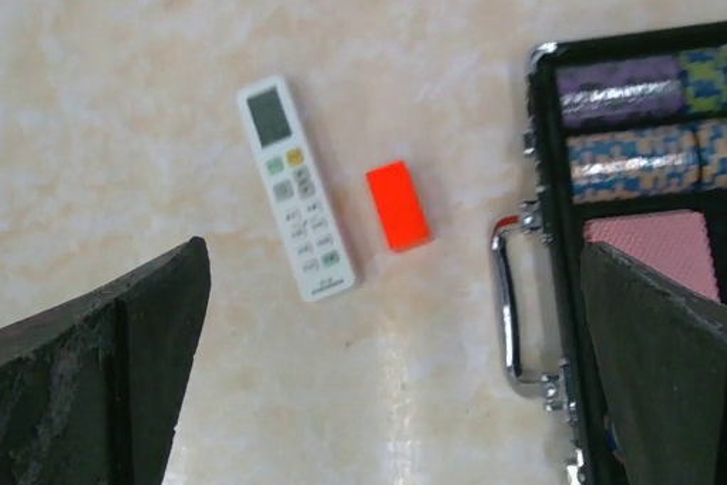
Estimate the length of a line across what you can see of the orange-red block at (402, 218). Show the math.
Physical size ≈ 5.3 cm
Edges: (385, 166), (412, 248)
Size in the image = sqrt((412 - 385)^2 + (248 - 166)^2) = 86 px
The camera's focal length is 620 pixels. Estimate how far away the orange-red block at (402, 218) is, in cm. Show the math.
Depth = focal length * physical size / size in the image = 620 * 5.3 / 86 = 38.2 cm
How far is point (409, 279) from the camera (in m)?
0.385
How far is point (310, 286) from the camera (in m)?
0.373
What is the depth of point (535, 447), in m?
0.351
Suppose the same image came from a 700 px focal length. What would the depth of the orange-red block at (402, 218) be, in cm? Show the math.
Depth = focal length * physical size / size in the image = 700 * 5.3 / 86 = 43.1 cm
